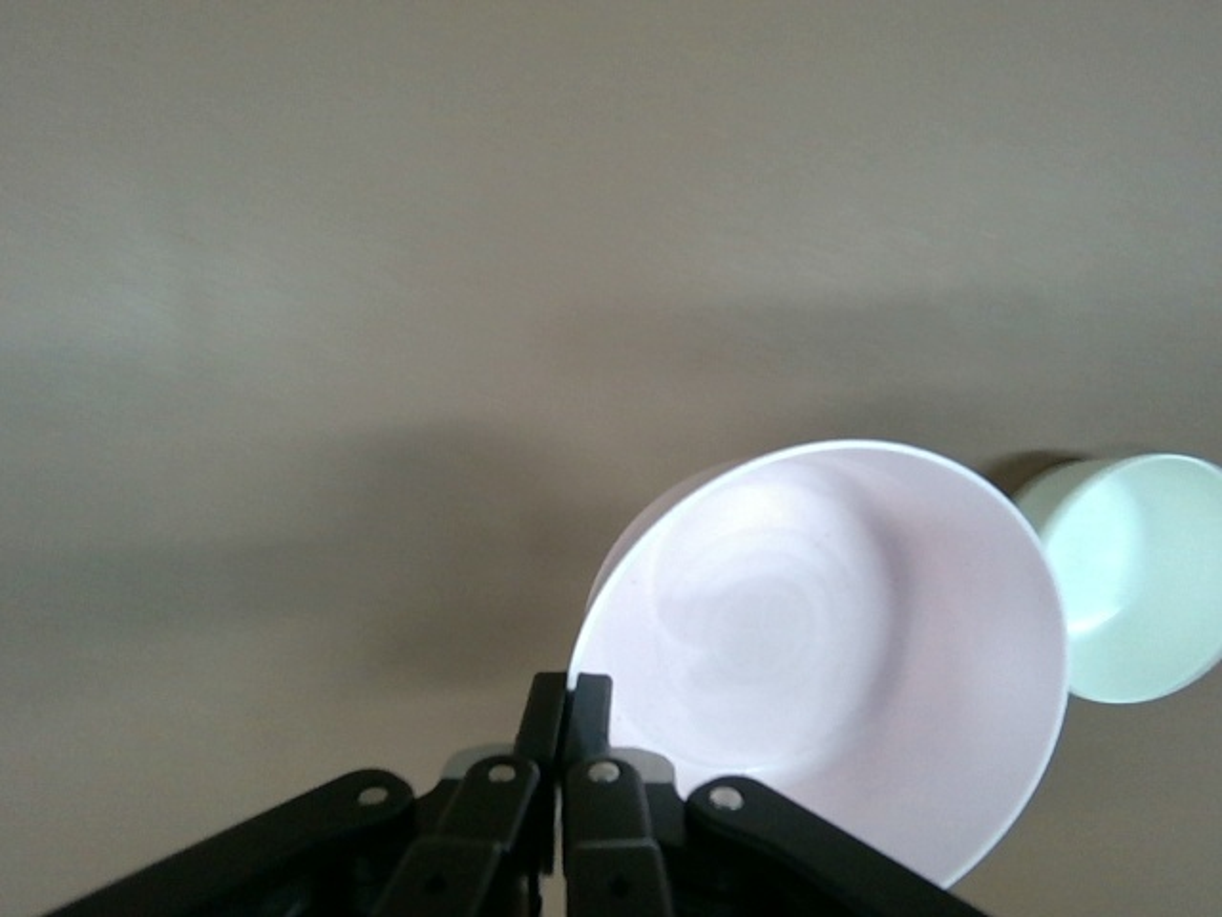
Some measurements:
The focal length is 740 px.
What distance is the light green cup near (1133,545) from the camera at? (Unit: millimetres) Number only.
351
